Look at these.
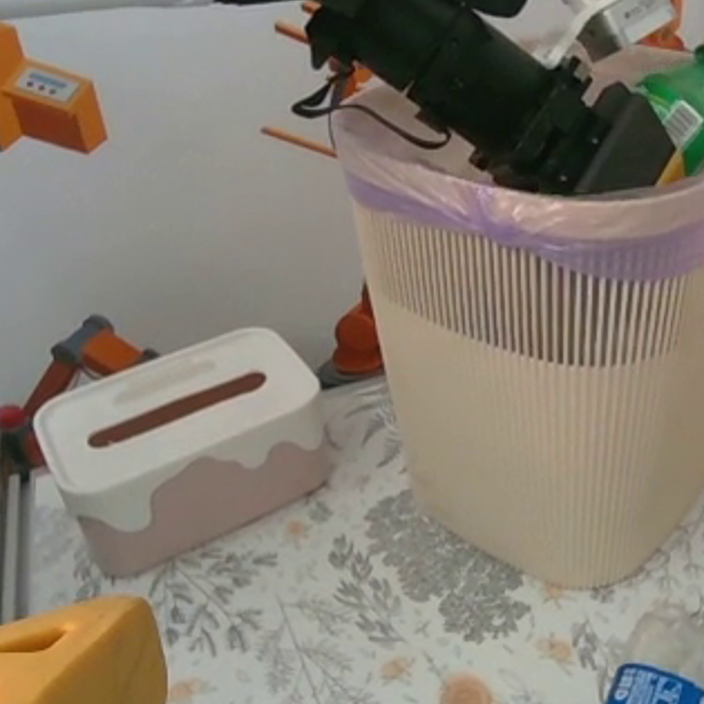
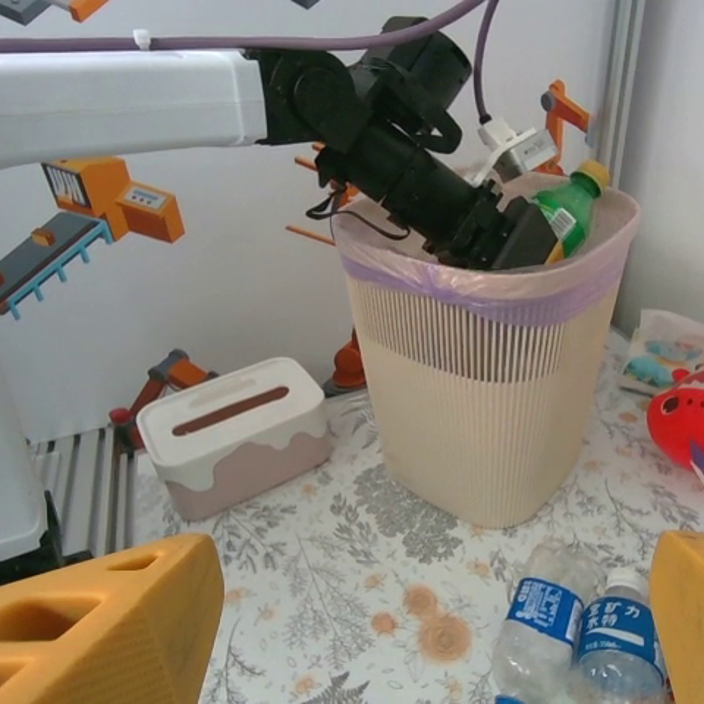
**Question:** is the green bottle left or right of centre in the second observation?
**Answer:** right

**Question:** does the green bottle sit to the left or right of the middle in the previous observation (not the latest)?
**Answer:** right

